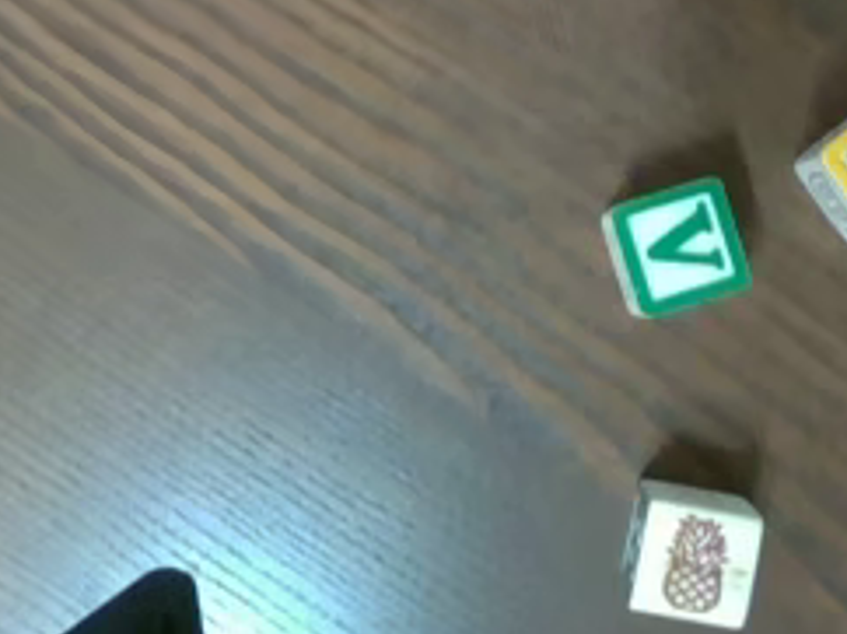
The pineapple-picture cube at (694, 527) narrower than 1 centimeter?
Nope.
Move the pineapple-picture cube at (694, 527), not the camera: which way, horizontally, gets it centred in the image?
Left.
